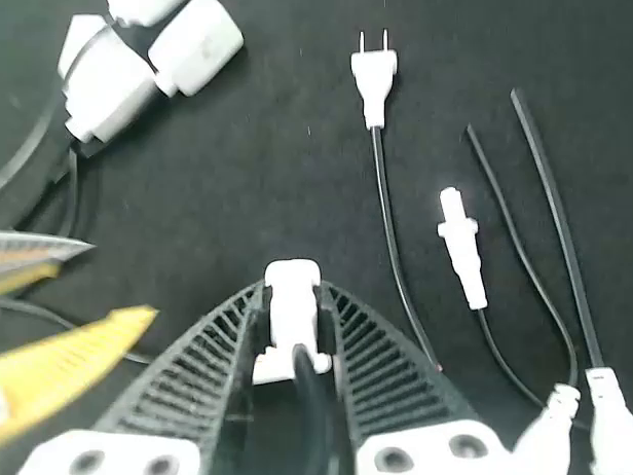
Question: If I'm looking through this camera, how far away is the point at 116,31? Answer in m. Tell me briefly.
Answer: From the lens, the point at 116,31 is about 0.303 m away.

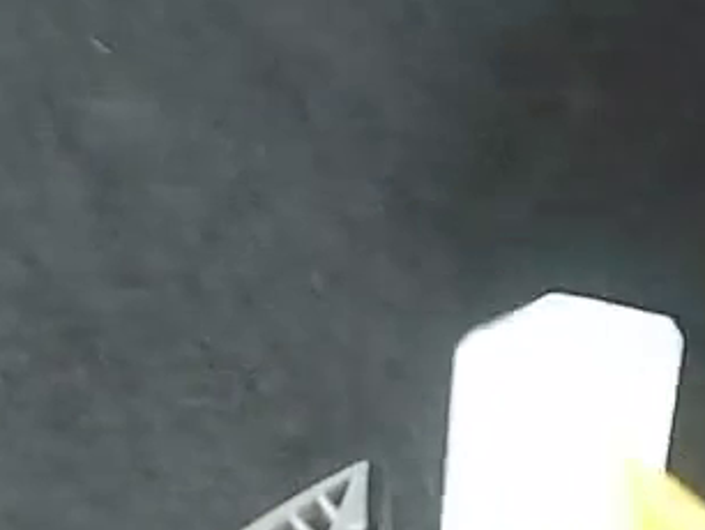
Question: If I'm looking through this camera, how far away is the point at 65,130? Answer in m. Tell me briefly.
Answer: From the lens, the point at 65,130 is about 0.151 m away.

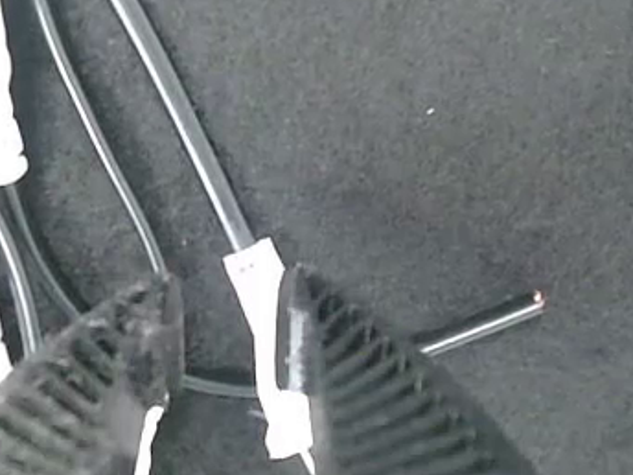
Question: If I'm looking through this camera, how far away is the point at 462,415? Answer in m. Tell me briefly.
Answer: From the lens, the point at 462,415 is about 0.101 m away.

